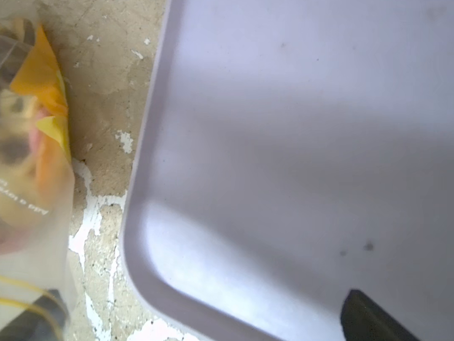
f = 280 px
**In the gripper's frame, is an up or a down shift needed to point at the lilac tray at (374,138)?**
Go up.

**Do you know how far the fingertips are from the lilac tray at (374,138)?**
About 96 mm straight-line.

